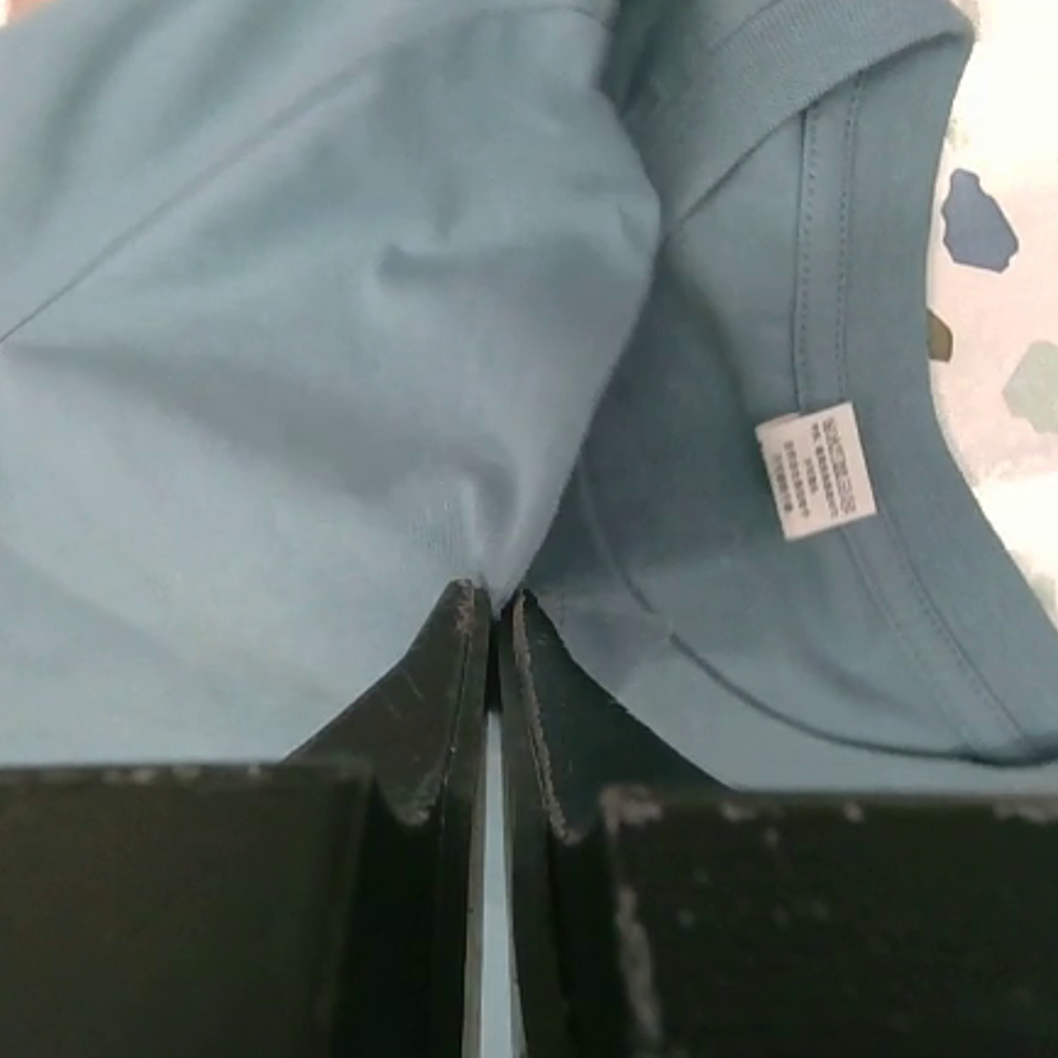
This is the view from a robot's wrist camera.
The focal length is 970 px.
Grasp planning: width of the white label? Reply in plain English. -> Edge to edge, the white label spans 2cm.
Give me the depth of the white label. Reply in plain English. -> Relative to the camera, the white label sits at a depth of 20cm.
